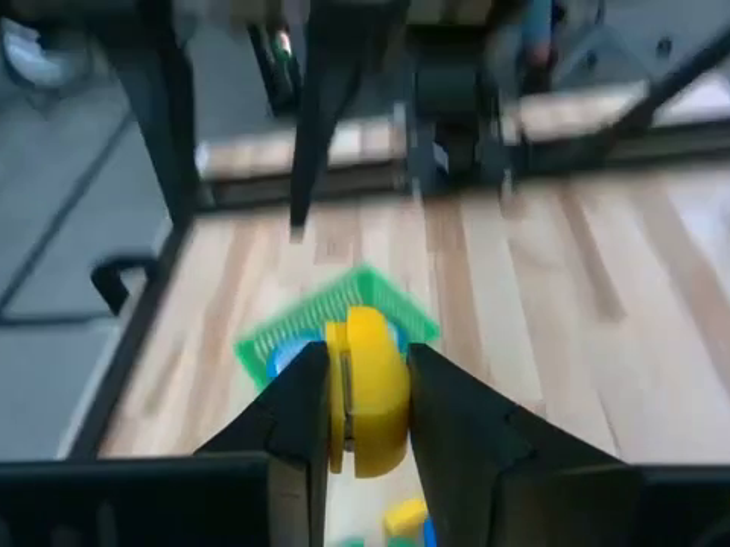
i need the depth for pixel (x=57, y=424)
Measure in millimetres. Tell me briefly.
It's about 1468 millimeters away.
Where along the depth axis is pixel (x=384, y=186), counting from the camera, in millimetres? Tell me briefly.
It's roughly 638 millimeters from the lens.
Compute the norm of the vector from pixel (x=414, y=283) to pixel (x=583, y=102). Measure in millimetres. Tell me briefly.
400 millimeters
